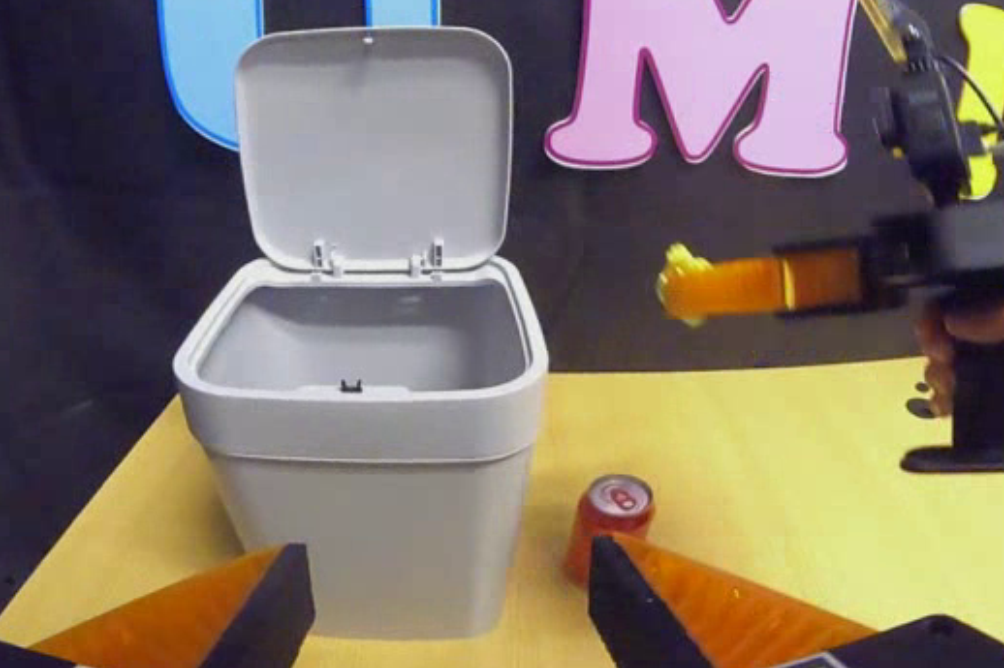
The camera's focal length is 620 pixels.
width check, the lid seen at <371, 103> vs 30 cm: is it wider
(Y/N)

N.

